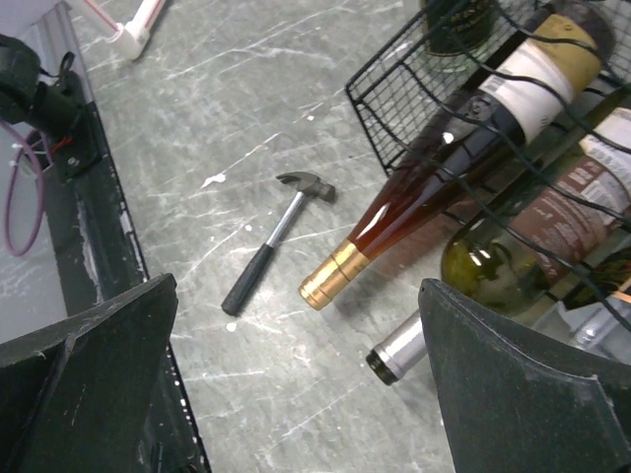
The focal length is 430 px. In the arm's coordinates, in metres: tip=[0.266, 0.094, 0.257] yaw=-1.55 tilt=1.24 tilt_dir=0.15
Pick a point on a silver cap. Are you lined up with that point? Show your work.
Silver cap: pixel (403, 350)
Going straight down, the gripper lands at: (393, 341)
Gap right in the picture ~ 0.007 m
Gap up in the picture ~ -0.006 m
Picture right, in the arm's axes = (cos(yaw), sin(yaw)) = (cos(-1.55), sin(-1.55)) = (0.021, -1.000)
Picture up, in the arm's axes = (-sin(yaw), cos(yaw)) = (1.000, 0.021)
Move = gap right * picture right + gap up * picture up = 0.007 * (0.021, -1.000) + (-0.006) * (1.000, 0.021) = (-0.006, -0.007) m
New position = tip + move = (0.266, 0.094) + (-0.006, -0.007) = (0.260, 0.087) m
Length of the move = sqrt((-0.006)**2 + (-0.007)**2) = 0.009 m
Lined up (within 0.02 m)? 0.009 < 0.02, so yes
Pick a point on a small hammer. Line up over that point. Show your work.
Small hammer: pixel (275, 241)
Going straight down, the gripper lands at: (393, 341)
Gap right in the picture ~ -0.126 m
Gap up in the picture ~ 0.111 m
Picture right, in the arm's axes = (cos(yaw), sin(yaw)) = (cos(-1.55), sin(-1.55)) = (0.021, -1.000)
Picture up, in the arm's axes = (-sin(yaw), cos(yaw)) = (1.000, 0.021)
Move = gap right * picture right + gap up * picture up = -0.126 * (0.021, -1.000) + 0.111 * (1.000, 0.021) = (0.108, 0.128) m
New position = tip + move = (0.266, 0.094) + (0.108, 0.128) = (0.374, 0.222) m
Length of the move = sqrt(0.108**2 + 0.128**2) = 0.167 m
Lined up already (within 0.02 m)? 0.167 >= 0.02, so no
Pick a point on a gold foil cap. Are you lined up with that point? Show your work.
Gold foil cap: pixel (335, 274)
Going straight down, the gripper lands at: (393, 341)
Gap right in the picture ~ -0.048 m
Gap up in the picture ~ 0.059 m
Picture right, in the arm's axes = (cos(yaw), sin(yaw)) = (cos(-1.55), sin(-1.55)) = (0.021, -1.000)
Picture up, in the arm's axes = (-sin(yaw), cos(yaw)) = (1.000, 0.021)
Move = gap right * picture right + gap up * picture up = -0.048 * (0.021, -1.000) + 0.059 * (1.000, 0.021) = (0.058, 0.049) m
New position = tip + move = (0.266, 0.094) + (0.058, 0.049) = (0.324, 0.143) m
Length of the move = sqrt(0.058**2 + 0.049**2) = 0.076 m
Lined up (within 0.02 m)? 0.076 >= 0.02, so no
